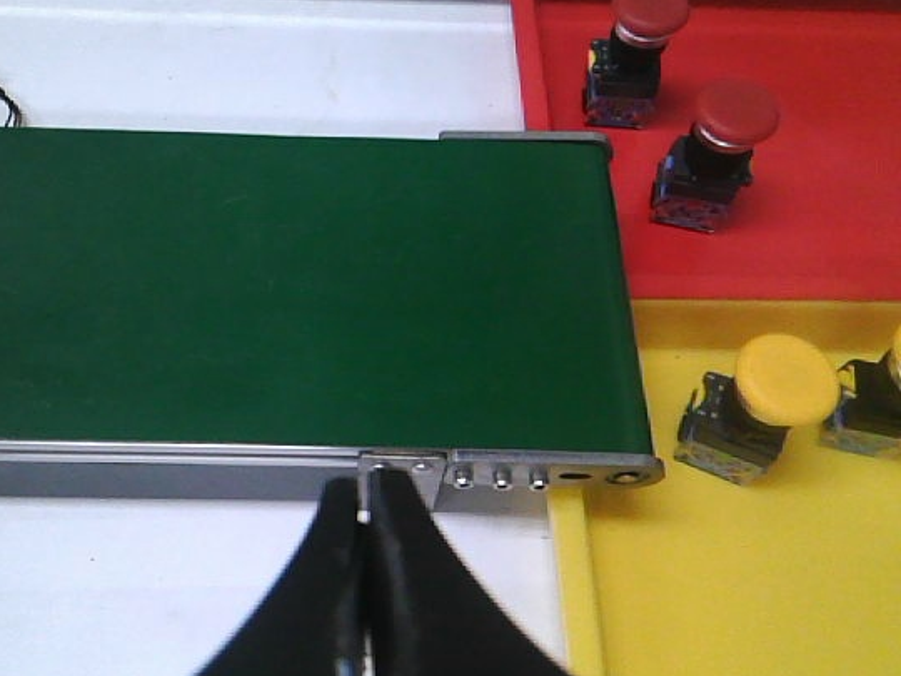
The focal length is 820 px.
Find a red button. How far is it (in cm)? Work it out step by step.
Location: (651, 7)
Endpoints: (613, 8), (688, 8)
Span in the image = 688 - 613 = 75 px
Physical span ≈ 3.6 cm
Distance = focal length · physical span / span in the image = 820 · 3.6 / 75 = 39.4 cm
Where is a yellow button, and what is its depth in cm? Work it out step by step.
Location: (788, 384)
Endpoints: (736, 380), (838, 380)
Span in the image = 838 - 736 = 102 px
Physical span ≈ 3.6 cm
Distance = focal length · physical span / span in the image = 820 · 3.6 / 102 = 28.9 cm
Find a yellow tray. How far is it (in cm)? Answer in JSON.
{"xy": [728, 608], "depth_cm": 33.7}
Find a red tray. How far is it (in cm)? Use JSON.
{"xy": [795, 17], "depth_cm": 50.2}
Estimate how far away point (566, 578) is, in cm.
32.2
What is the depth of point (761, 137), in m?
0.366
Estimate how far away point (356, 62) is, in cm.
48.8
